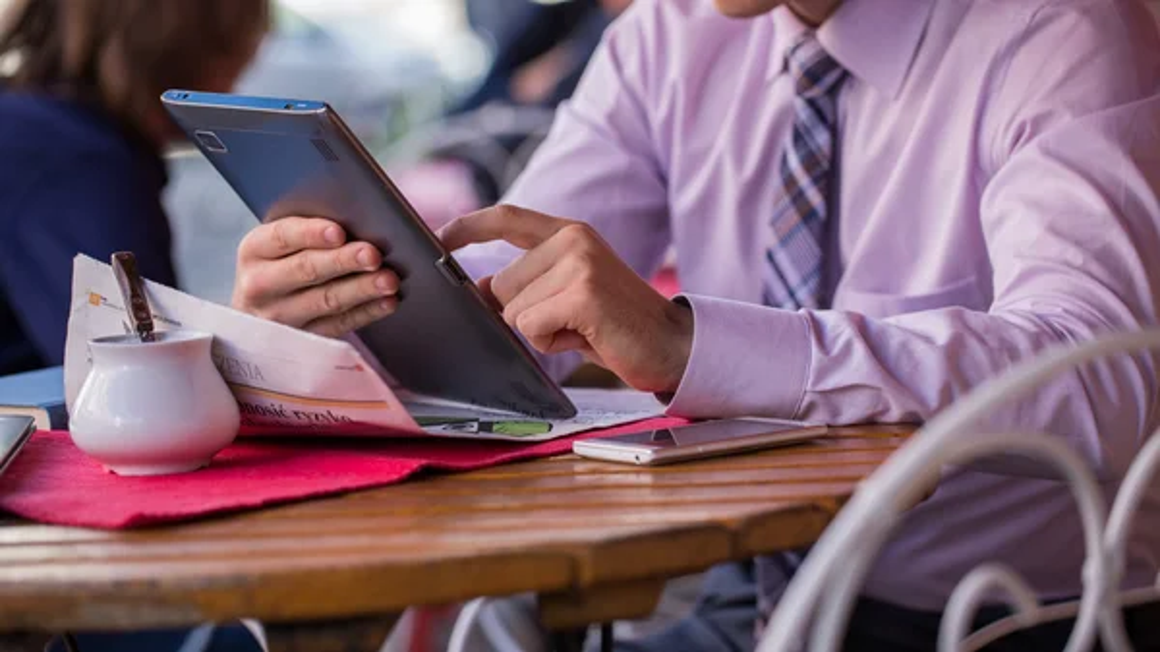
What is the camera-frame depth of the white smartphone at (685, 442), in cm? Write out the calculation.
Edges: (586, 456), (811, 424)
Real size across the line of sight ≈ 12.2 cm
Size in pixels = √((811 - 586)² + (456 - 424)²) = 227 px
Focal length ≈ 2770 px
Depth = focal length × real size / size in pixels = 2770 × 12.2 / 227 = 148.9 cm
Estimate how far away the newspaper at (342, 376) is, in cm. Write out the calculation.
Edges: (75, 267), (662, 414)
Real size across the line of sight ≈ 33.0 cm
Size in pixels = √((662 - 75)² + (414 - 267)²) = 605 px
Depth = focal length × real size / size in pixels = 2770 × 33.0 / 605 = 151.1 cm
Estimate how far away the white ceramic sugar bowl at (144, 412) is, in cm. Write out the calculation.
Edges: (69, 411), (239, 412)
Real size across the line of sight ≈ 8.9 cm
Size in pixels = √((239 - 69)² + (412 - 411)²) = 170 px
Depth = focal length × real size / size in pixels = 2770 × 8.9 / 170 = 145.0 cm
